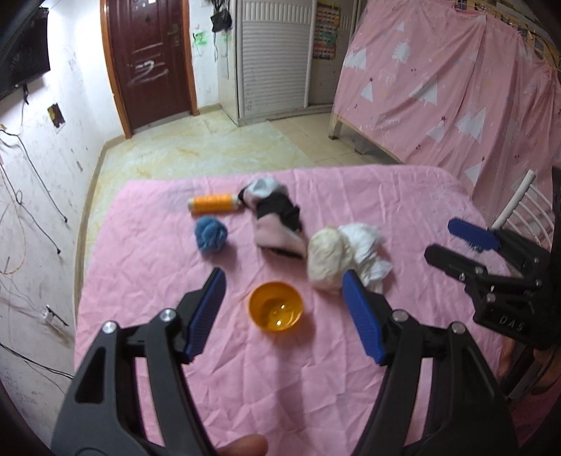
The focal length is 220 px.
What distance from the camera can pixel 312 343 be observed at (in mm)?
153

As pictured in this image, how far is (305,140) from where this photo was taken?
5.878 feet

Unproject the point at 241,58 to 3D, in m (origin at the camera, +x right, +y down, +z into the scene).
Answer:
(-0.357, -1.359, 1.394)

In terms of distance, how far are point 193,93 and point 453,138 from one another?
2.40 metres

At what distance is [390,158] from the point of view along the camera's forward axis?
63.83 inches

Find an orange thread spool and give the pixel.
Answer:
[213, 203]

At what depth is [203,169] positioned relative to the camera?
1.48 metres

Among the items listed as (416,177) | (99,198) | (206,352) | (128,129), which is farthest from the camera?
(128,129)

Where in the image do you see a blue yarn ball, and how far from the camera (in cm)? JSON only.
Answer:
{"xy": [210, 233], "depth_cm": 18.1}

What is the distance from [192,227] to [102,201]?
1.66 m

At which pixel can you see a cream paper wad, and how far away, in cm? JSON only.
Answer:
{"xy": [330, 258], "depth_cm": 15.3}

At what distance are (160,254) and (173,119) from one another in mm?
2476

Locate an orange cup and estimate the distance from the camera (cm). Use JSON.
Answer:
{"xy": [276, 305], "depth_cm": 16.3}

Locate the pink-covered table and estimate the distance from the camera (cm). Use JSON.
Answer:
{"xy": [316, 368], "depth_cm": 13.9}

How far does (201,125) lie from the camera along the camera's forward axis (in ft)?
6.35

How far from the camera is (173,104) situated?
1914mm

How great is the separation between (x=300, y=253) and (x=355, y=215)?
0.10 meters

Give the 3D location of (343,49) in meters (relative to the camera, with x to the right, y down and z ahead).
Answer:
(0.645, -1.883, 1.739)

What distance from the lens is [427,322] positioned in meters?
0.16

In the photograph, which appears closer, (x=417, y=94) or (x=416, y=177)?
(x=416, y=177)

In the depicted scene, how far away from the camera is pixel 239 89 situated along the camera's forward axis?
1.63m

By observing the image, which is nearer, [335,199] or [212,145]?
[335,199]

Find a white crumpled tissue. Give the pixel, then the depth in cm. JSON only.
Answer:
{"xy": [366, 246], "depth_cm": 18.4}
